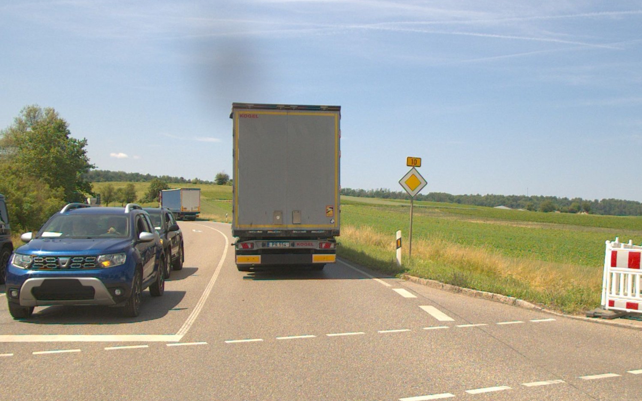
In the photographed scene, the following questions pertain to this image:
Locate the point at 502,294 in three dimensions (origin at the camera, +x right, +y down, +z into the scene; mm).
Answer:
(3294, 1632, 12348)

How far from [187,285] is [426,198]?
7.21 metres

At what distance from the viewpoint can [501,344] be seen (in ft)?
27.8

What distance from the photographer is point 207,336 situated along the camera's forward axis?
8.93 meters

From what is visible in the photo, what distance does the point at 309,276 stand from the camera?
17.7 m

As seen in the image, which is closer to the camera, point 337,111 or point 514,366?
point 514,366

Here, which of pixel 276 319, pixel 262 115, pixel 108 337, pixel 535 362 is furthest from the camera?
pixel 262 115

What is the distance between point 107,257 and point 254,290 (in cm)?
472

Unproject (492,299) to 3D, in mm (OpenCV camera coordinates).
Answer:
(3170, 1741, 12635)

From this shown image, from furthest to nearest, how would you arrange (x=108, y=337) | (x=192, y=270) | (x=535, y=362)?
(x=192, y=270), (x=108, y=337), (x=535, y=362)

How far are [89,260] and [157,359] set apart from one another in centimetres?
298

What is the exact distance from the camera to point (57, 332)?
9148mm

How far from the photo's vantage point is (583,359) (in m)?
7.71

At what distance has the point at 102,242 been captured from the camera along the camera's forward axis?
10.6 metres

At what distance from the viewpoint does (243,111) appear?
15.8 meters

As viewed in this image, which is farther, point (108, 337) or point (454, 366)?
point (108, 337)

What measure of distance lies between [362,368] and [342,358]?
50 centimetres

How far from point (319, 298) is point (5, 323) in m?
5.28

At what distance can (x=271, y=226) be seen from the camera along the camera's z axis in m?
15.9

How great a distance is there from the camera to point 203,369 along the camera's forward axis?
7.02m

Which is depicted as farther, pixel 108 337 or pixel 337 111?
pixel 337 111

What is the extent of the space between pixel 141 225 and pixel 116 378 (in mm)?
5747

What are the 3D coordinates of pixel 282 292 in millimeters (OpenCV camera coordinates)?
(-775, 1768, 14004)
